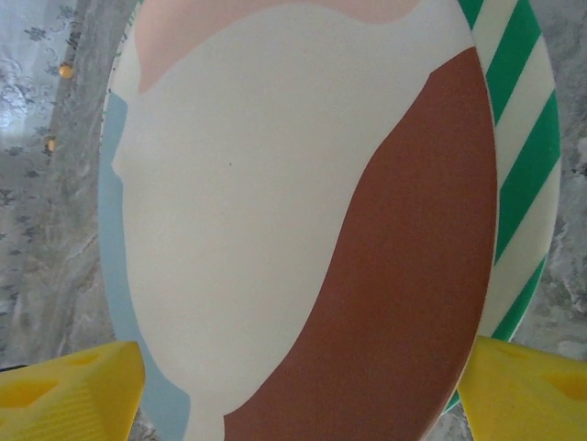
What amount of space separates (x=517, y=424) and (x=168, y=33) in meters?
0.22

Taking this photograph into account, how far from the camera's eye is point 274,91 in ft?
0.50

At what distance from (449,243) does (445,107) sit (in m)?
0.04

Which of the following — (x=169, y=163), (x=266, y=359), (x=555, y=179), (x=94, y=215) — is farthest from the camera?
(x=94, y=215)

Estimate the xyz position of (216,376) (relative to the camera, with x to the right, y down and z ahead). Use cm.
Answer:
(-3.9, 7.7, 17.8)

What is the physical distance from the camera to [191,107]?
0.19 meters

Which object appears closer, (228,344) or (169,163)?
(228,344)

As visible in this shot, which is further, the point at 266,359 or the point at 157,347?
the point at 157,347

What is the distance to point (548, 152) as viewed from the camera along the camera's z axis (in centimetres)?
8.5

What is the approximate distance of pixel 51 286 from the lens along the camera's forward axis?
0.36m

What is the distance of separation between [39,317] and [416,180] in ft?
1.44

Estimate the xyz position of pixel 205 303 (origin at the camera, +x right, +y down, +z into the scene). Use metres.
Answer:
(-0.046, 0.043, 0.185)

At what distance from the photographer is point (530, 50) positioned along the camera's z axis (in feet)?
0.28

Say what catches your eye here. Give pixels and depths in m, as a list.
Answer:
- colour-block plate (304,183): 0.143 m
- green-striped plate (524,155): 0.088 m

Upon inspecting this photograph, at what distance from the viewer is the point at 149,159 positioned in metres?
0.21

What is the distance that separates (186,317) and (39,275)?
0.28m

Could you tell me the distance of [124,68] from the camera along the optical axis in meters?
0.22

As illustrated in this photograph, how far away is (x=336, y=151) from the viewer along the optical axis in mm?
131
